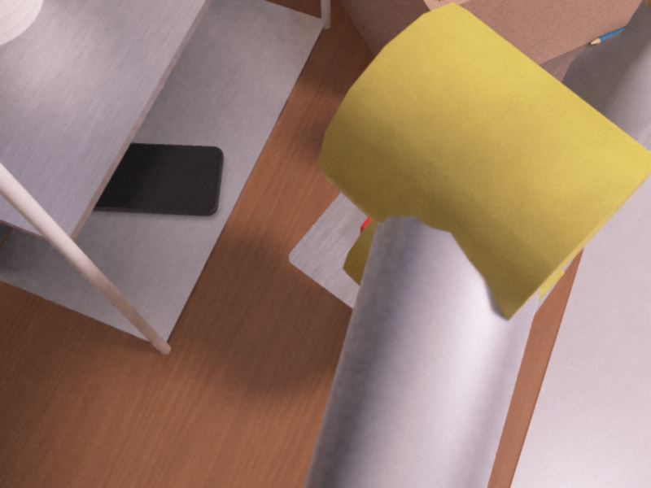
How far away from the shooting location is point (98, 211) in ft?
2.402

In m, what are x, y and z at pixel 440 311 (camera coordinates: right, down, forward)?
(0.047, 0.028, 0.301)

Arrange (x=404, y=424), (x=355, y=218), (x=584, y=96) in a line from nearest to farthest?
(x=404, y=424) < (x=584, y=96) < (x=355, y=218)

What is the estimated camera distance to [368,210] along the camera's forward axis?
1.100 feet

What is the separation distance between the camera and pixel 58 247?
42.4 cm

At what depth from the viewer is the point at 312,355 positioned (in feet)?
2.246

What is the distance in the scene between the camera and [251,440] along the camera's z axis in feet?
2.158

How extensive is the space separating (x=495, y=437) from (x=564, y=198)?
108 mm

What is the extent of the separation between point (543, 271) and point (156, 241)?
50.3 centimetres

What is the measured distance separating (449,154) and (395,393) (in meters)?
0.100

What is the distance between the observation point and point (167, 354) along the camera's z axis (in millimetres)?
687

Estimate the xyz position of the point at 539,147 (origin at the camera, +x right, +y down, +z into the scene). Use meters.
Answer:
(0.084, -0.038, 0.288)

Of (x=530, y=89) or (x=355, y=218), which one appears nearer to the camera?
(x=530, y=89)

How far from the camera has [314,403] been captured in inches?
26.33

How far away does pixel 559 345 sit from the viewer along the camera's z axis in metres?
1.487

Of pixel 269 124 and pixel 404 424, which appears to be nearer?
pixel 404 424

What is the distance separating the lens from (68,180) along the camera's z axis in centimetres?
45.0

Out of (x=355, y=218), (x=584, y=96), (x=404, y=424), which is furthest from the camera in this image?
(x=355, y=218)

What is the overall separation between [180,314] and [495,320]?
0.443m

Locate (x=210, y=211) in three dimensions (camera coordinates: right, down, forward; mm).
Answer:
(-113, -32, 722)

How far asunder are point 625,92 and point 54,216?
403 mm

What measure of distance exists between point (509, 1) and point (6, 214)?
45.7cm

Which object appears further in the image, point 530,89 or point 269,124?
point 269,124
